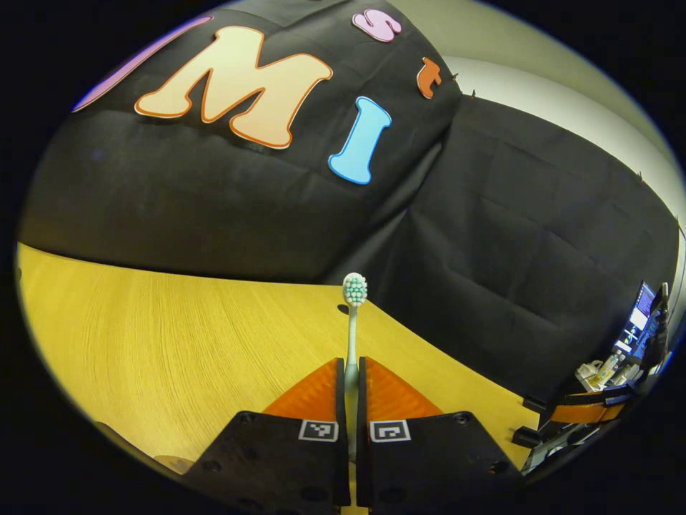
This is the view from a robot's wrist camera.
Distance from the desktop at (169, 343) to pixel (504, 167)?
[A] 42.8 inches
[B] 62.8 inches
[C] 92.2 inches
[A] 42.8 inches
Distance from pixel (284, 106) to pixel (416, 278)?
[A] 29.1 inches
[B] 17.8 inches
[A] 29.1 inches
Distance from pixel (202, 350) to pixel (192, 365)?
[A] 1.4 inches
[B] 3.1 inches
[A] 1.4 inches
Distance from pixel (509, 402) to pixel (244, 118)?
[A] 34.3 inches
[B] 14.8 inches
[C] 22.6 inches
[A] 34.3 inches
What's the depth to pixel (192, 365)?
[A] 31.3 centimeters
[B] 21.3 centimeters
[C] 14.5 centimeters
[B] 21.3 centimeters
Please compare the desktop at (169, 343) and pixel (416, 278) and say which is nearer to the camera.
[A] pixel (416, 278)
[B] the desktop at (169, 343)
[B] the desktop at (169, 343)
